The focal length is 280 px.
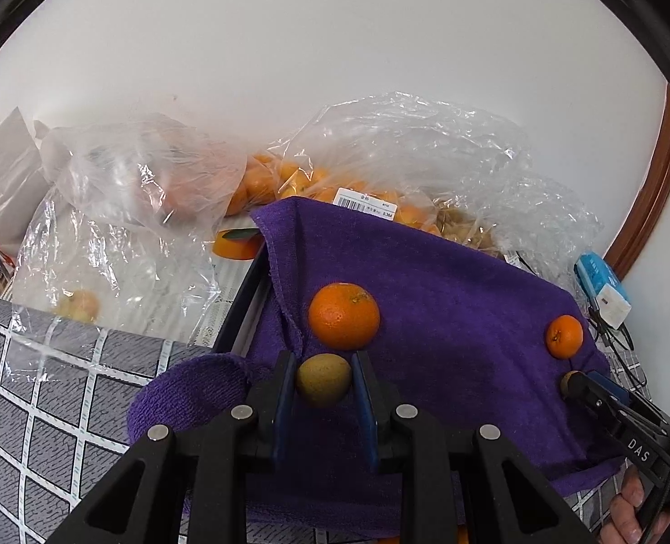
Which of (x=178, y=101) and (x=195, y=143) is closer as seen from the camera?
(x=195, y=143)

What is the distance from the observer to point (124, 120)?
256 mm

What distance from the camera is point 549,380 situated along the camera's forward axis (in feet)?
0.576

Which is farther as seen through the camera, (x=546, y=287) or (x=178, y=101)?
(x=178, y=101)

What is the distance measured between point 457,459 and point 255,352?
102 millimetres

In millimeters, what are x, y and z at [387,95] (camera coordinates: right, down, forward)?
(51, -168, 222)

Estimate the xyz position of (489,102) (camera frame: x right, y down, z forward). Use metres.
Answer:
(0.198, -0.218, 0.266)

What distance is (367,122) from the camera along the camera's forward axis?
0.242m

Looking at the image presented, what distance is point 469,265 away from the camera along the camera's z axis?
228 millimetres

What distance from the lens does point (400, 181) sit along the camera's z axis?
274 millimetres

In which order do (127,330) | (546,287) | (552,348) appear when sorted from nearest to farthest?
1. (127,330)
2. (552,348)
3. (546,287)

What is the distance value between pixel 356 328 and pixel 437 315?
0.282 feet

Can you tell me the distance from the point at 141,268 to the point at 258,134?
224 mm

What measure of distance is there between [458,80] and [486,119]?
6.8 centimetres

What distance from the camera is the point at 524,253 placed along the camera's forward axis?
0.856 feet

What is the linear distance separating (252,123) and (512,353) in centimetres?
35.8

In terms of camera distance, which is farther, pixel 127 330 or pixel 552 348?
pixel 552 348

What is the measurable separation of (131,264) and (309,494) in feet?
0.545

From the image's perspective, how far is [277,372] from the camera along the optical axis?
0.096m

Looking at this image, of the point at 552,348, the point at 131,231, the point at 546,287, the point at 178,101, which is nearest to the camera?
the point at 131,231

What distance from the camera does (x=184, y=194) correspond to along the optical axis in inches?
6.75

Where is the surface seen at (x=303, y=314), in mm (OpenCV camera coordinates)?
(-19, 26, 165)

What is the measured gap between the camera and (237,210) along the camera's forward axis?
0.798 feet
